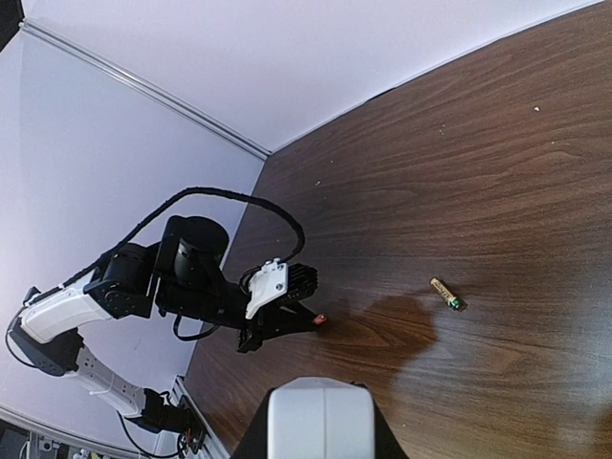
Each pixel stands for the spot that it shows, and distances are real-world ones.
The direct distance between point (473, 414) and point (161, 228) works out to 83 centimetres.
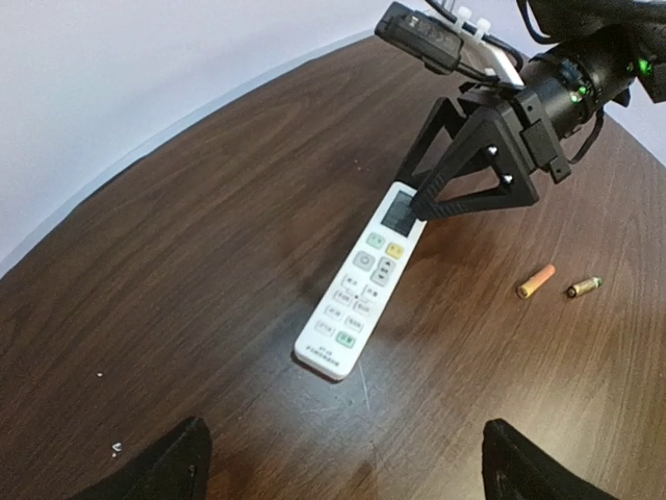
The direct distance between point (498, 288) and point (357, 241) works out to 12 centimetres.
